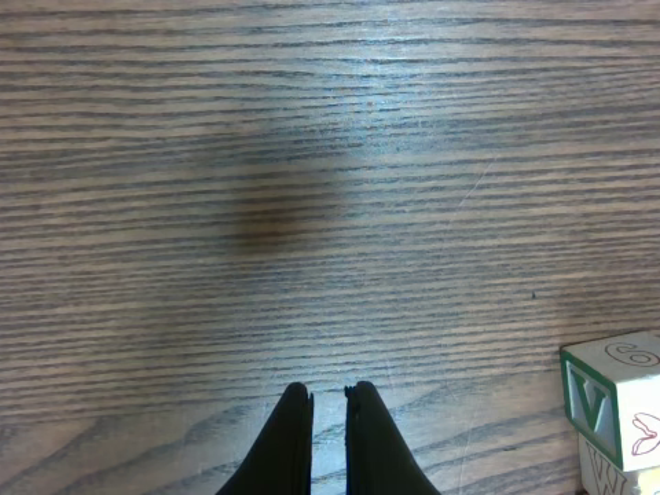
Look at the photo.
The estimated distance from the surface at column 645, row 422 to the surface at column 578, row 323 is 3.6 centimetres.
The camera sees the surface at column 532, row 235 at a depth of 15.1 centimetres.
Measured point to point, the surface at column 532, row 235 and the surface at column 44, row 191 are 15.9 centimetres apart.
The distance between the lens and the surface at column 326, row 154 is 14.2 centimetres.
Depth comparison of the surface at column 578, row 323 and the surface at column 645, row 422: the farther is the surface at column 578, row 323.
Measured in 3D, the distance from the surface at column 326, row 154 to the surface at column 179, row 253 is 5.7 centimetres.
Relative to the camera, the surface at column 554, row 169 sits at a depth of 14.8 centimetres.
